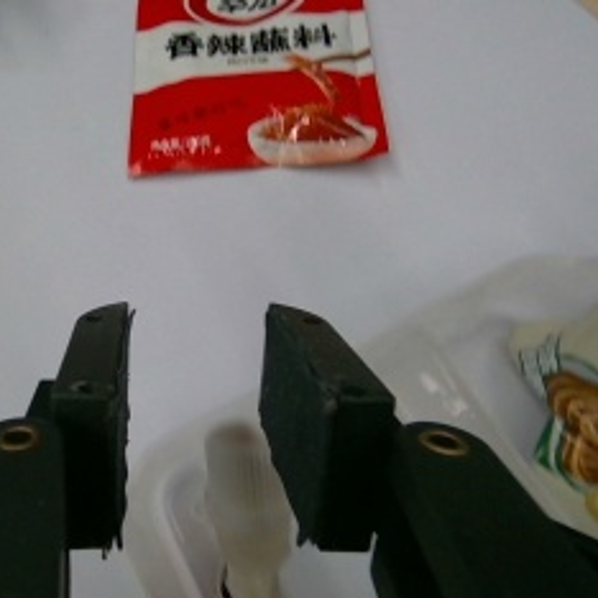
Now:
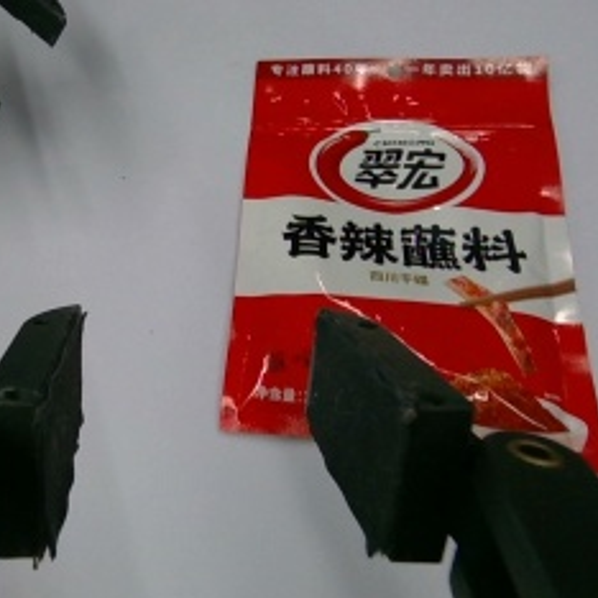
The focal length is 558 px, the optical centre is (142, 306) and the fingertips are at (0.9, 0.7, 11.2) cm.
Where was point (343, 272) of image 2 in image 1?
[208, 64]
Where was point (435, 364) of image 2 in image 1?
[272, 105]
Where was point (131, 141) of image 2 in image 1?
[49, 10]
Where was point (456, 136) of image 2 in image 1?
out of view
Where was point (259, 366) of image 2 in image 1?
[153, 133]
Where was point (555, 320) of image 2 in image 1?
[357, 74]
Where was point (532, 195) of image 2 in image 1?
[341, 0]
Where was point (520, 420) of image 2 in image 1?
[332, 130]
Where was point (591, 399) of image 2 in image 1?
[379, 117]
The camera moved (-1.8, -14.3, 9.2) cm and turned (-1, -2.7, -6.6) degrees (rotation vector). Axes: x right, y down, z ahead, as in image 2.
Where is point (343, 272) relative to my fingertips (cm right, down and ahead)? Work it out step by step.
In image 1: (208, 64)
Lens distortion: small
Without the rotation = (208, 64) rotated by (1, 2.7, 6.6) degrees = (264, 61)
Parallax in y = 61 - 272 = -211 px
Pixels from centre = 61 - 306 = -245 px
Depth = (focal length * move down - pixels from centre * move ahead) / parallax = (558 * (-14.3) - (-245) * 9.2) / (-211) = (-7979.4 - (-2254)) / (-211) = -5725.4 / (-211) = 27.1 cm
Right of the camera = (x - centre x) * depth / focal length = (343 - 142) * 27.1 / 558 = 9.8 cm
Down from the camera = (y - centre y) * depth / focal length = (272 - 306) * 27.1 / 558 = -1.7 cm
Offset = (right, down, depth) - fingertips = (9.8, -1.7, 27.1) - (0.9, 0.7, 11.2) = (8.9, -2.4, 15.9) cm
Is that point where the fingertips would close? no
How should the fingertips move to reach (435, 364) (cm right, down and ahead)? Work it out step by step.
In image 1: (272, 105)
Lens distortion: small
Without the rotation = (272, 105) rotated by (1, 2.7, 6.6) degrees = (324, 109)
Parallax in y = 109 - 364 = -255 px
Pixels from centre = 109 - 306 = -197 px
Depth = (focal length * move down - pixels from centre * move ahead) / parallax = (558 * (-14.3) - (-197) * 9.2) / (-255) = (-7979.4 - (-1812.4)) / (-255) = -6167 / (-255) = 24.2 cm
Right of the camera = (x - centre x) * depth / focal length = (435 - 142) * 24.2 / 558 = 12.7 cm
Down from the camera = (y - centre y) * depth / focal length = (364 - 306) * 24.2 / 558 = 2.5 cm
Offset = (right, down, depth) - fingertips = (12.7, 2.5, 24.2) - (0.9, 0.7, 11.2) = (11.8, 1.8, 13.0) cm
Is that point where the fingertips would close? no
